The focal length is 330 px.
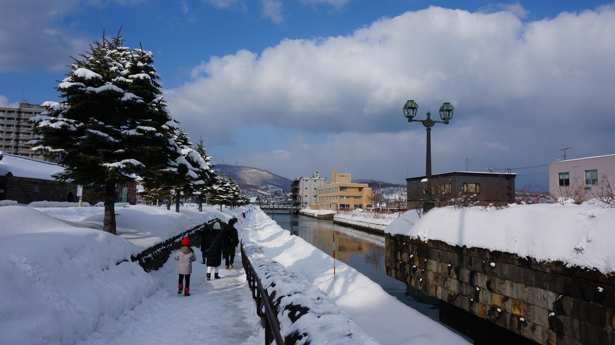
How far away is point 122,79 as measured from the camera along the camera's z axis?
11797 millimetres

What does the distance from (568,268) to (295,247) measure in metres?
17.1

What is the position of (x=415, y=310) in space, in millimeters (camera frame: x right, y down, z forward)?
(2733, 3492, 8398)

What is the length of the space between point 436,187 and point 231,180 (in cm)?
5827

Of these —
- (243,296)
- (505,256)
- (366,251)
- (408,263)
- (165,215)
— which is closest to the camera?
(505,256)

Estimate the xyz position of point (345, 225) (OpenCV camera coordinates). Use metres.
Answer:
(7.19, 10.09, 62.94)

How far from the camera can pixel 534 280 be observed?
659 centimetres

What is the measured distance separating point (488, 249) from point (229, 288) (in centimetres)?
711

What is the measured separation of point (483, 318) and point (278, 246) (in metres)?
16.6

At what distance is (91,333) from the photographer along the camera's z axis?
5.30m

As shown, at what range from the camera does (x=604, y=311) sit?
5242mm

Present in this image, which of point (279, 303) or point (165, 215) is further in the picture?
point (165, 215)

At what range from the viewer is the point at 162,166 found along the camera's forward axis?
12.9 m

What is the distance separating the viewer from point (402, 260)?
12.3 m

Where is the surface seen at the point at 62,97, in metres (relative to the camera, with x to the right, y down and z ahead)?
(-8.47, -2.59, 11.49)

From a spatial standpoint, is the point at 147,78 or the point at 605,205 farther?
the point at 147,78

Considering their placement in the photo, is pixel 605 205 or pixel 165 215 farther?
pixel 165 215

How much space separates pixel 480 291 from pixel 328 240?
96.5 ft

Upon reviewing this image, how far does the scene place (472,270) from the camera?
8477mm

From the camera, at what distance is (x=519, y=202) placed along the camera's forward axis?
33.1 ft

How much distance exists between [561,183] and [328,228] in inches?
1253

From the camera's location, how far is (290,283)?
6.33 meters

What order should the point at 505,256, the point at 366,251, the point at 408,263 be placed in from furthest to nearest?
the point at 366,251 → the point at 408,263 → the point at 505,256
